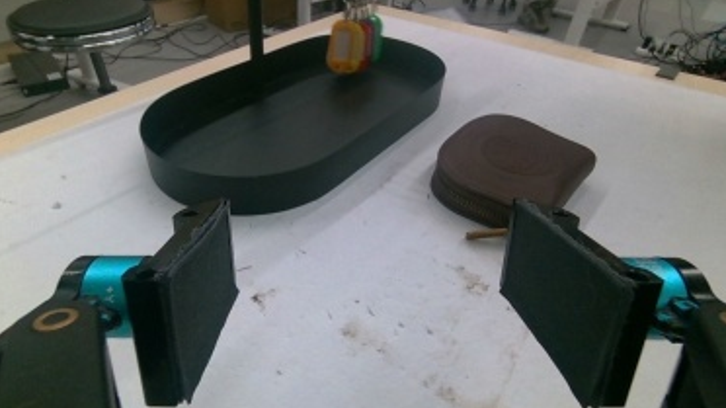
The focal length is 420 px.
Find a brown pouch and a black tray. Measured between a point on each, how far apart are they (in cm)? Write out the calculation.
Brown pouch: pixel (506, 161), depth ~ 27.7 cm
Black tray: pixel (266, 129), depth ~ 34.8 cm
Gap in the image plane ~ 17.2 cm
Depth gap = 34.8 - 27.7 = 7.1 cm
Straight-line distance = sqrt(gap in the image plane**2 + depth gap**2) = sqrt(17.2**2 + 7.1**2) = 18.6 cm
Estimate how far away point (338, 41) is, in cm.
40.1
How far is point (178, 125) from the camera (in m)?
0.336
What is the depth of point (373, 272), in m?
0.232
